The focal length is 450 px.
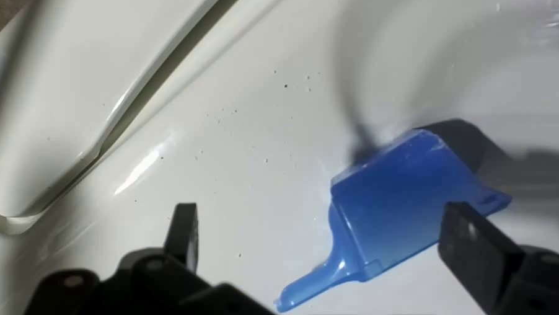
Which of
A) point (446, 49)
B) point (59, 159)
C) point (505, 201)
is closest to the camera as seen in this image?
point (505, 201)

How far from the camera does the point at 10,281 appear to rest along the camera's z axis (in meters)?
0.293

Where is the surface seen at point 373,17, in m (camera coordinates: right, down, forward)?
(0.049, -0.073, 0.246)

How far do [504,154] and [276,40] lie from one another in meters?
0.140

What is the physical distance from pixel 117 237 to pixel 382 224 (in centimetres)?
16.4

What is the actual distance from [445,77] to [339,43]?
0.059 meters

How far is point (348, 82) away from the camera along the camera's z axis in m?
0.254

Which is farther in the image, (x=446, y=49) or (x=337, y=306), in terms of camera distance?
(x=337, y=306)

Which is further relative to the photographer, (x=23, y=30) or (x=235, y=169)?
(x=23, y=30)

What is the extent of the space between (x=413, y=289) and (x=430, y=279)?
0.011m

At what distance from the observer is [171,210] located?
27.4 centimetres

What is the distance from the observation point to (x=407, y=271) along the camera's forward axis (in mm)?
278

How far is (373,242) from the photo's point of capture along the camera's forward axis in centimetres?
21.9

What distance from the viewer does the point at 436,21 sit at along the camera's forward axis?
24.6 cm

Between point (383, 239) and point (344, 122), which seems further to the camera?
point (344, 122)

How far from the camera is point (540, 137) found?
10.24 inches

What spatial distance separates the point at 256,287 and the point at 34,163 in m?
0.169

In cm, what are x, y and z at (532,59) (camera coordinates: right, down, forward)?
(12.9, -5.1, 24.9)

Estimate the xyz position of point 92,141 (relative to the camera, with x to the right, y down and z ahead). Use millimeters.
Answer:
(-118, -10, 278)

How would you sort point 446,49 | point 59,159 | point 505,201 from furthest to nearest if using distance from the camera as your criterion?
point 59,159 > point 446,49 > point 505,201

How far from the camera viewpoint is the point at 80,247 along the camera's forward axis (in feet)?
0.931

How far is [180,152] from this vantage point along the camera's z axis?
0.873 ft

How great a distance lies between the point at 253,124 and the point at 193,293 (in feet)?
0.559
